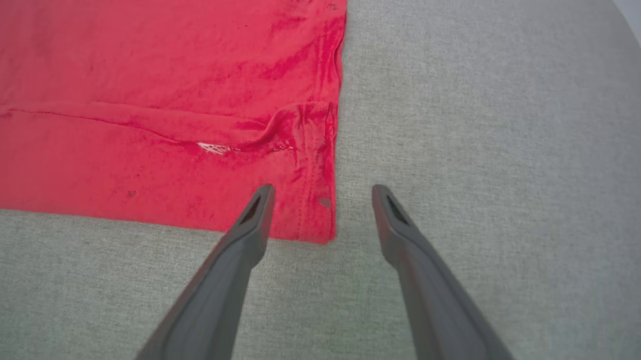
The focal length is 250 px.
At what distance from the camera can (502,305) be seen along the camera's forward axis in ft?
0.460

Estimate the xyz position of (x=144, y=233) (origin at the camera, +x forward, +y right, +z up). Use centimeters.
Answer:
(14.2, -10.3, -3.3)

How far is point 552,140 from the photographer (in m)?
0.170

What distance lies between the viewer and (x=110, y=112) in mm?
157

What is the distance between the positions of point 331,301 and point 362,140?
0.327ft

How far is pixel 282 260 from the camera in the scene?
0.140m

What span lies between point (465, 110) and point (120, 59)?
25.3 centimetres

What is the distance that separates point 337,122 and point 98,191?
0.154 metres

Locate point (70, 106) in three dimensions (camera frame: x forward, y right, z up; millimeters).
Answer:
(159, -169, 48)

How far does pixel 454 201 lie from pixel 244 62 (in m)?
0.172

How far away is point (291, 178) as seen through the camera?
0.489 feet

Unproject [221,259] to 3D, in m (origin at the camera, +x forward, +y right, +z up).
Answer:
(0.072, -0.029, -0.024)

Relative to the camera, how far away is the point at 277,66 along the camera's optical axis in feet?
0.566

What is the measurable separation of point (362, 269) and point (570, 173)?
0.163 metres

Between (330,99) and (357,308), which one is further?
(330,99)

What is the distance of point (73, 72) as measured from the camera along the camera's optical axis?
170mm

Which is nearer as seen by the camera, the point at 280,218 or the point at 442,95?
the point at 280,218

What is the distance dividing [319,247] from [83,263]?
0.139 metres

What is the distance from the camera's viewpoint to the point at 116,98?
0.539ft

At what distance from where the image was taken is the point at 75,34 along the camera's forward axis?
0.180 metres

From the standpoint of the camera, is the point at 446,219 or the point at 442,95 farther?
the point at 442,95
